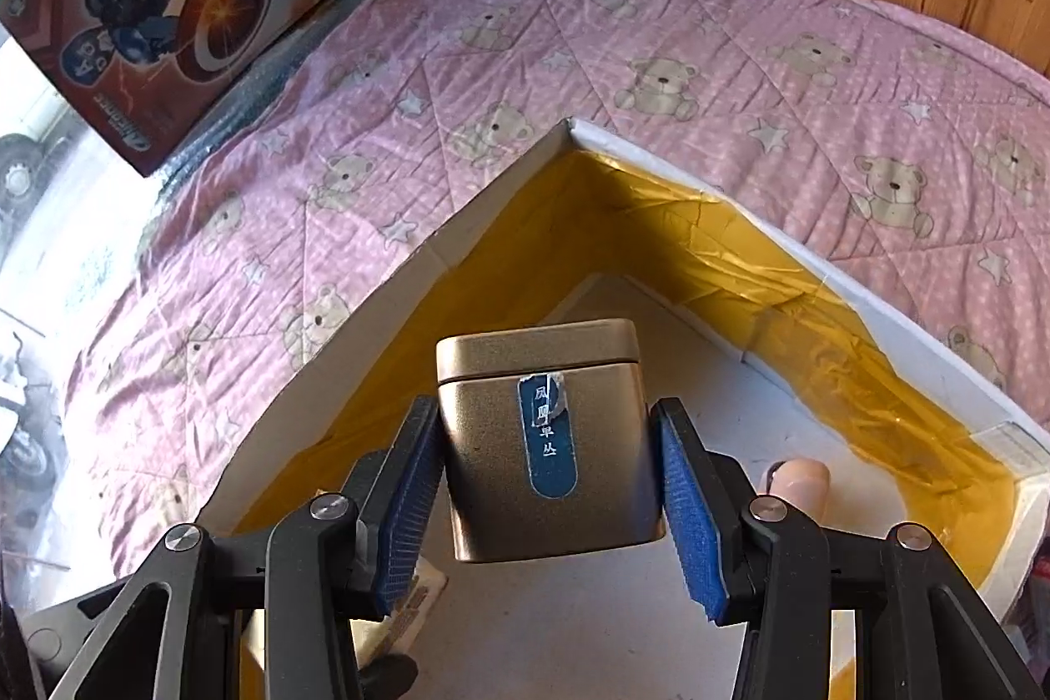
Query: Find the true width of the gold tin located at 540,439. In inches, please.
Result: 1.7 inches.
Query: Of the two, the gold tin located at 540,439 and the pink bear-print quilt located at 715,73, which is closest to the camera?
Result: The gold tin.
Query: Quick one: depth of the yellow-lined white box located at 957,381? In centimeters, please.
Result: 11.8 centimeters.
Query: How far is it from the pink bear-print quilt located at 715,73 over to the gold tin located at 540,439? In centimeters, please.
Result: 32.5 centimeters.
